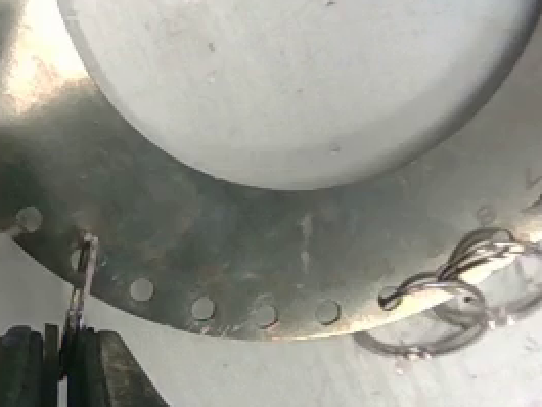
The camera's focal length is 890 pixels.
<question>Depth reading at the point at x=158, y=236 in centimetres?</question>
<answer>roughly 16 centimeters</answer>
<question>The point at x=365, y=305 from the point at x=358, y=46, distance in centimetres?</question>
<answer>roughly 5 centimeters</answer>
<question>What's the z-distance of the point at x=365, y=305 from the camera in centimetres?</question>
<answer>roughly 17 centimeters</answer>
